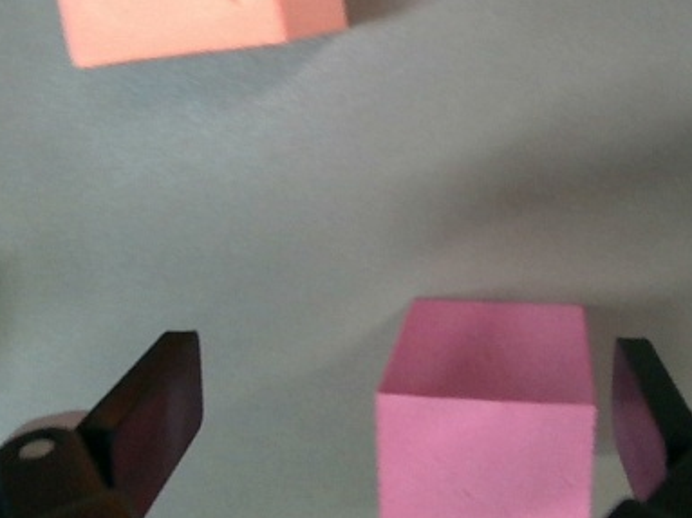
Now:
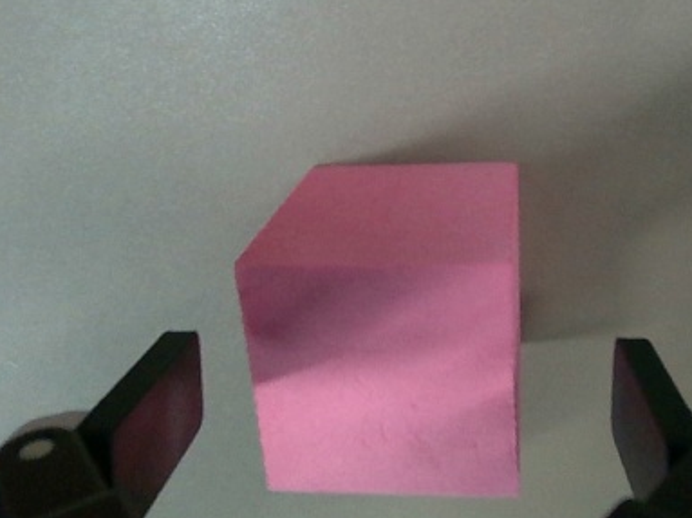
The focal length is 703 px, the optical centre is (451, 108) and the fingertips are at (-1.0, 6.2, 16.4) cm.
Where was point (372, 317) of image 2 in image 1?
[483, 445]
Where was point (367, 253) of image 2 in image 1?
[474, 389]
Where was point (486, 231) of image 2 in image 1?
[566, 373]
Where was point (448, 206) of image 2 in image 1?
[532, 347]
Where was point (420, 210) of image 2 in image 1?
[510, 349]
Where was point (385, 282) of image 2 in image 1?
[491, 416]
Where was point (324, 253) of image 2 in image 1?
[443, 388]
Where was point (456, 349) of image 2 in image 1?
[545, 474]
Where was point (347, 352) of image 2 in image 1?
[460, 471]
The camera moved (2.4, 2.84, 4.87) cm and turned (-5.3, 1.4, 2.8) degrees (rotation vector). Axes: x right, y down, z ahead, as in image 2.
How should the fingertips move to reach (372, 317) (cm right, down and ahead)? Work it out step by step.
Same point in image 1: (483, 445)
Lens distortion: small
Without the rotation = (483, 445) rotated by (5.3, -1.4, -2.8) degrees = (479, 366)
Disparity in x = 479 − 372 = 107 px
Pixels from centre = 479 − 451 = 28 px
Depth = (focal length × move right − pixels from centre × move ahead) ÷ disparity = (703 × 2.4 − 28 × 4.87) ÷ 107 = (1687.2 − 136.36) ÷ 107 = 1550.84 ÷ 107 = 14.5 cm
Right of the camera = (x − centre x) × depth ÷ focal length = (372 − 451) × 14.5 ÷ 703 = -1.6 cm
Down from the camera = (y − centre y) × depth ÷ focal length = (317 − 108) × 14.5 ÷ 703 = 4.3 cm
Offset = (right, down, depth) − fingertips = (-1.6, 4.3, 14.5) − (-1.0, 6.2, 16.4) = (-0.6, -1.9, -1.9) cm
Would the fingertips close on that exact spot? no
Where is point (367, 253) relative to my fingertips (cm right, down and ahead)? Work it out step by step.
Same point in image 1: (474, 389)
Lens distortion: small
Without the rotation = (474, 389) rotated by (5.3, -1.4, -2.8) degrees = (468, 315)
Disparity in x = 468 − 367 = 101 px
Pixels from centre = 468 − 451 = 17 px
Depth = (focal length × move right − pixels from centre × move ahead) ÷ disparity = (703 × 2.4 − 17 × 4.87) ÷ 101 = (1687.2 − 82.79) ÷ 101 = 1604.41 ÷ 101 = 15.9 cm
Right of the camera = (x − centre x) × depth ÷ focal length = (367 − 451) × 15.9 ÷ 703 = -1.9 cm
Down from the camera = (y − centre y) × depth ÷ focal length = (253 − 108) × 15.9 ÷ 703 = 3.3 cm
Offset = (right, down, depth) − fingertips = (-1.9, 3.3, 15.9) − (-1.0, 6.2, 16.4) = (-0.9, -2.9, -0.5) cm
Would the fingertips close on that exact spot? no
